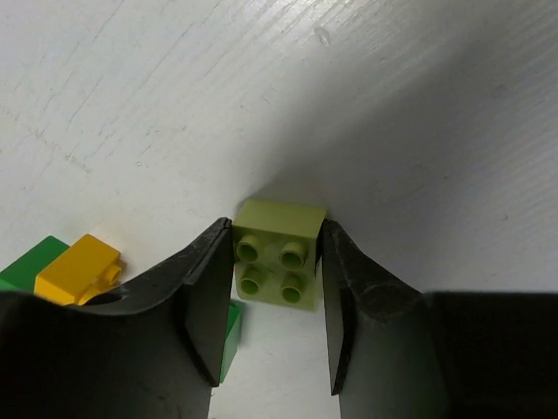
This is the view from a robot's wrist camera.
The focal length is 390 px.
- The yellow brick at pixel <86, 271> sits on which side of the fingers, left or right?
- left
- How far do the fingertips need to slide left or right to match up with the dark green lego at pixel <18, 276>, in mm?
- 119 millimetres left
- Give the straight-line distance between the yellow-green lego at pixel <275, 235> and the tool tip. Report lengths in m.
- 0.016 metres
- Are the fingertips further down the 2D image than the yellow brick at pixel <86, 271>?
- no
